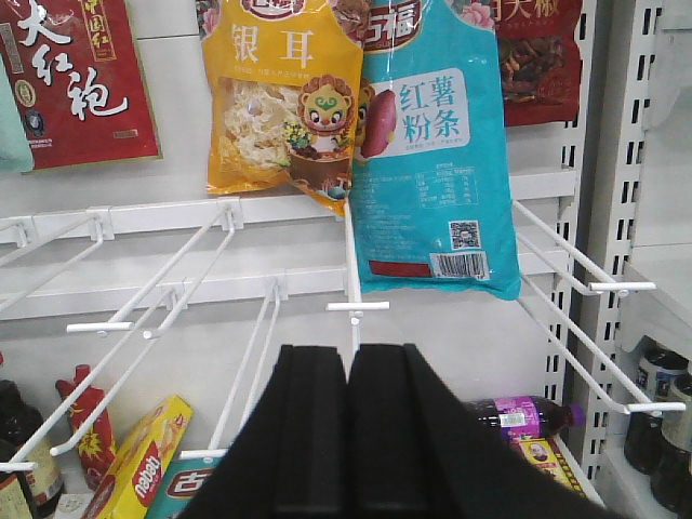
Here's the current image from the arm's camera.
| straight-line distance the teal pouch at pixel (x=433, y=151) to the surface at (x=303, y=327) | 12 inches |
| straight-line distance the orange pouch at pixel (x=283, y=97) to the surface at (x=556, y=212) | 15 inches |
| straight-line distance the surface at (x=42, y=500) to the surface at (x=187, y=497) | 8 inches |
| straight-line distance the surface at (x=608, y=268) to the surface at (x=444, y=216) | 12 inches |
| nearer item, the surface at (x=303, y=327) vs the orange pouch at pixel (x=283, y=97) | the orange pouch at pixel (x=283, y=97) |
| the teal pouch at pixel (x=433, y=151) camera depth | 20 inches |
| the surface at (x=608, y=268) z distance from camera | 28 inches |
